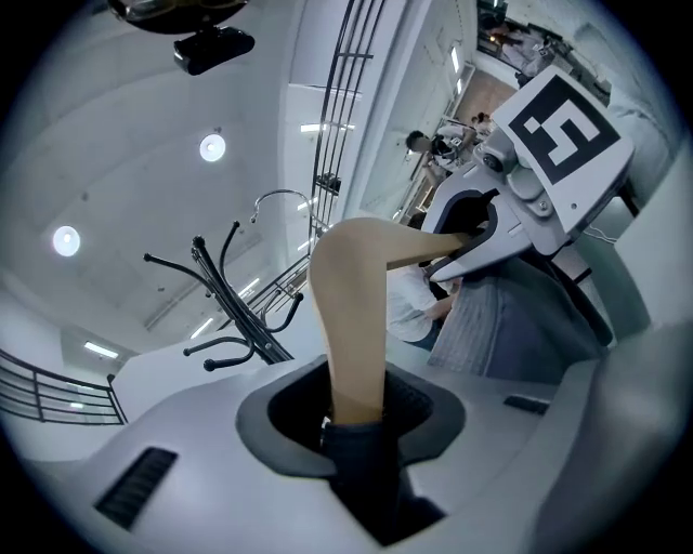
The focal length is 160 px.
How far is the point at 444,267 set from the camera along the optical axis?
0.479 feet

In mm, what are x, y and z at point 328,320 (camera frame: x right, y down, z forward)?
(-10, 24, 86)

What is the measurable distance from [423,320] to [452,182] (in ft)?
3.624

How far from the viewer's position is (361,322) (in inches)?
3.43

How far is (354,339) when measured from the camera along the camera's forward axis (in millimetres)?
83

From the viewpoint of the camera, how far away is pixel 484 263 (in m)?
0.115

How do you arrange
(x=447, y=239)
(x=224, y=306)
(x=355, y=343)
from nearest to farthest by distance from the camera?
(x=355, y=343) → (x=447, y=239) → (x=224, y=306)

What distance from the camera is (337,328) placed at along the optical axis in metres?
0.084

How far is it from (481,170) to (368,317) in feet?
0.500

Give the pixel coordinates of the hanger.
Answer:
[353, 325]

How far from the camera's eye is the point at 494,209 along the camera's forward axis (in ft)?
0.338

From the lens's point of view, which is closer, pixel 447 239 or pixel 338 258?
pixel 338 258

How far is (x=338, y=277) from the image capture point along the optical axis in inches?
3.76

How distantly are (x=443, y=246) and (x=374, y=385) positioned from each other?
0.382ft

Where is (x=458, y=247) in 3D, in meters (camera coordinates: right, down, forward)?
(0.102, -0.027, 0.133)

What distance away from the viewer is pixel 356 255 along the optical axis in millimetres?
102

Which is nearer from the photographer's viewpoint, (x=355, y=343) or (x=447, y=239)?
(x=355, y=343)

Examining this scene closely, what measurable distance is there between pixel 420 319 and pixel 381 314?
113.5 centimetres
